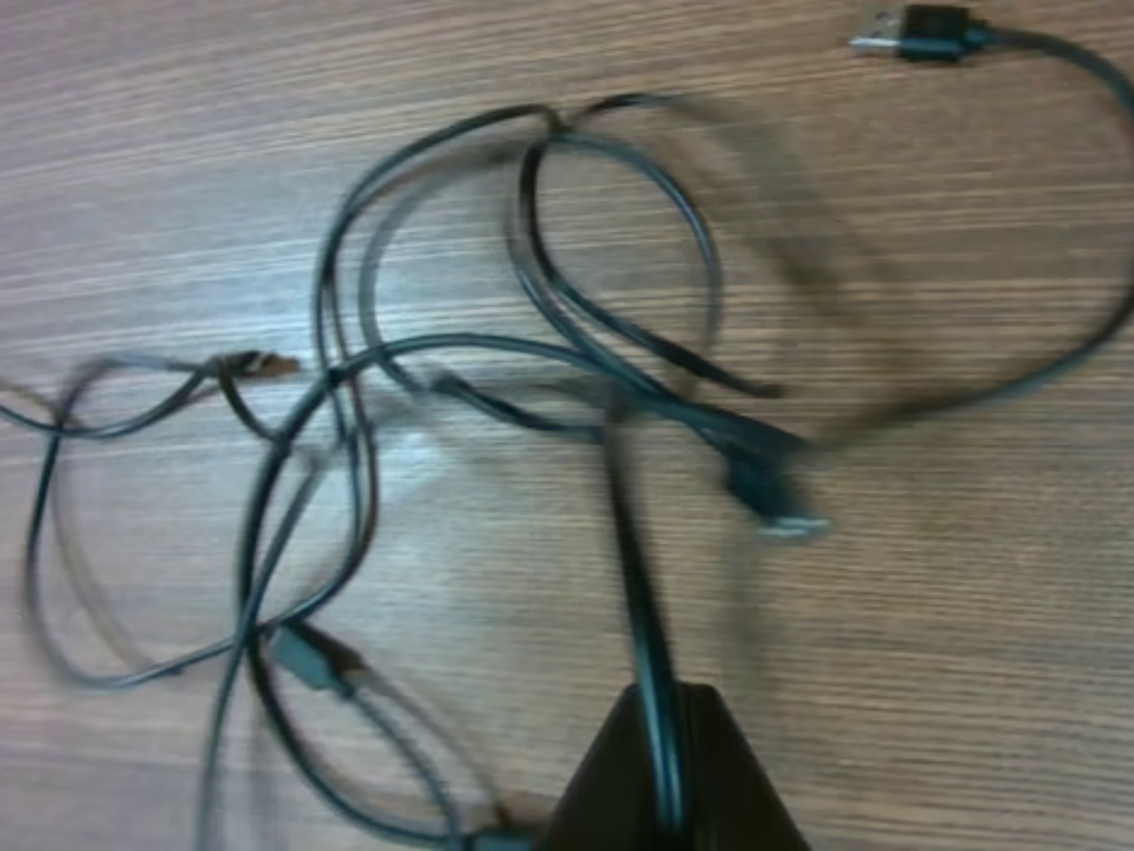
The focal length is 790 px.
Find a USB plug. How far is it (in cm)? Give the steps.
Position in the image: (936, 44)
Endpoints: (854, 33), (987, 33)
Span in the image = 987 - 854 = 133 px
Physical span: about 3.5 cm
Distance = focal length * physical span / span in the image = 790 * 3.5 / 133 = 20.8 cm
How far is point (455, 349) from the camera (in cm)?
24.5
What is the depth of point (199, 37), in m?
0.274
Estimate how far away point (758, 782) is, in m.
0.068
